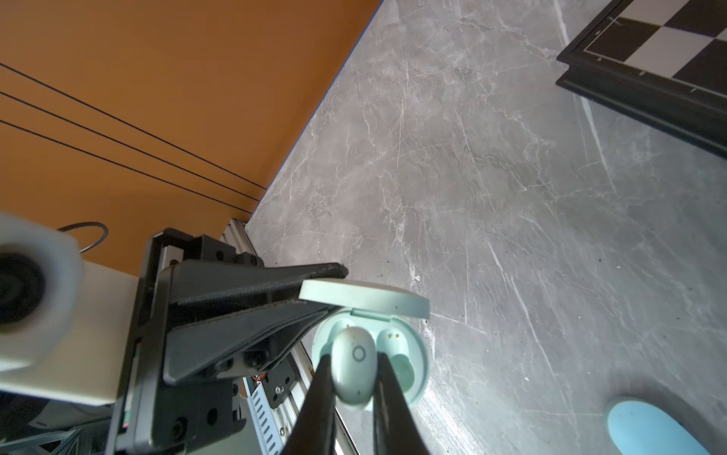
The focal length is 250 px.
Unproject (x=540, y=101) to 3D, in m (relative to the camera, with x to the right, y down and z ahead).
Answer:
(0.215, -0.129, 0.295)

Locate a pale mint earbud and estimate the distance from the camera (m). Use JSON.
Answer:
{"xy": [354, 368], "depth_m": 0.077}

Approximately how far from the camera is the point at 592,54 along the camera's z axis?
24.4 cm

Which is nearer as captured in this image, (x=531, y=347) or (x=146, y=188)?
(x=531, y=347)

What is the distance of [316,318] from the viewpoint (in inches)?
5.04

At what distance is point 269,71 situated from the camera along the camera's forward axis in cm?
52.5

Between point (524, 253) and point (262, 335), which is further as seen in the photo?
point (524, 253)

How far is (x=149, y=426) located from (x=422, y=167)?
0.350 metres

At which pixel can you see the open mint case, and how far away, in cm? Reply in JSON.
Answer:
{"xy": [420, 366], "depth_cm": 11.4}

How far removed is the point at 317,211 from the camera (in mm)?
470

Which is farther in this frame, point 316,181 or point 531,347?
point 316,181

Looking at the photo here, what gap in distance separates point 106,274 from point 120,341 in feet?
0.097

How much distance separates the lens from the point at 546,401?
8.83 inches

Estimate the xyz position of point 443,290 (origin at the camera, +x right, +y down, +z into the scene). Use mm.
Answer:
(105, 78, 301)

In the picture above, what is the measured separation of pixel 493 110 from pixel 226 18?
1.523 ft

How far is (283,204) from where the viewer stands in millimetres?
535

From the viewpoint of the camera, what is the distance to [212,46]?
0.454m

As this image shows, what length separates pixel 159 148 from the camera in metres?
0.489

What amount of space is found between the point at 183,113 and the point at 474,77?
505 mm
